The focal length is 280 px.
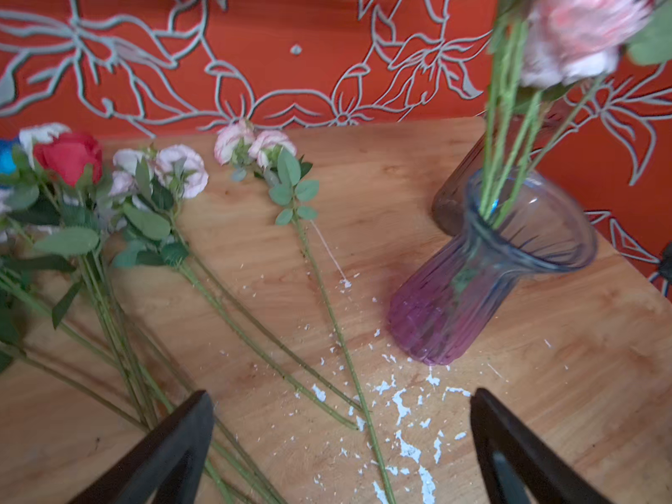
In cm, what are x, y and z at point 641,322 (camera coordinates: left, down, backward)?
(-49.6, 10.7, -45.7)

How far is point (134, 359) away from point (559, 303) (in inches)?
23.17

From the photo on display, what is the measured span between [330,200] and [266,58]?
270 mm

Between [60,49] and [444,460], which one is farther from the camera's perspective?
[60,49]

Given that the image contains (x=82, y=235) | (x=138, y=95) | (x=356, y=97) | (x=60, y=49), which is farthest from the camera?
(x=356, y=97)

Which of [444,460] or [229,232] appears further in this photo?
[229,232]

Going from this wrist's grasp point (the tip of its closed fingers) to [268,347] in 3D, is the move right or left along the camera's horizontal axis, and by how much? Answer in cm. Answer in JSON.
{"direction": "left", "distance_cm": 8.2}

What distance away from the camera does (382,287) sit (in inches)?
16.43

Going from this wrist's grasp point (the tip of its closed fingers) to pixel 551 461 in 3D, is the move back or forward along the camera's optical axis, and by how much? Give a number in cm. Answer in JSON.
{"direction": "back", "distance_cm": 3.5}

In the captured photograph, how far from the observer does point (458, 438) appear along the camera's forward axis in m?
0.322

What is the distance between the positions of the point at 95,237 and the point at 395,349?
373 mm

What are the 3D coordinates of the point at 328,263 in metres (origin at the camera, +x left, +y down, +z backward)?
(0.011, 0.016, -0.425)

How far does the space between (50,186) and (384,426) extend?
1.504ft

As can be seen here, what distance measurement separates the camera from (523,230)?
25.1 centimetres

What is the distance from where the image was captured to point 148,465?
7.0 cm

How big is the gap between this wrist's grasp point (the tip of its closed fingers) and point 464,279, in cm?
19.4

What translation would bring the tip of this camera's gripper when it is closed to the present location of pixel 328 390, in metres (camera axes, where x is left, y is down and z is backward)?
(0.009, 0.101, -0.232)

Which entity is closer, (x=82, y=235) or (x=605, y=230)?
(x=82, y=235)

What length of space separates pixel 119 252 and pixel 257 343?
0.224 meters

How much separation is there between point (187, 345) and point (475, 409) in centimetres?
33.0

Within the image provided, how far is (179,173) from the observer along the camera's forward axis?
424 millimetres

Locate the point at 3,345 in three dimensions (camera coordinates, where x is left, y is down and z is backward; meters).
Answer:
(0.337, 0.088, -0.291)

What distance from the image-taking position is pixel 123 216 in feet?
1.192

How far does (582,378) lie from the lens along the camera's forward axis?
386mm

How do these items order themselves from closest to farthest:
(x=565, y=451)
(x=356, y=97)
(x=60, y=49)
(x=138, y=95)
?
(x=565, y=451) < (x=60, y=49) < (x=138, y=95) < (x=356, y=97)

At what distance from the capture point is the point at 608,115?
22.88 inches

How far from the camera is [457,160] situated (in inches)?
24.88
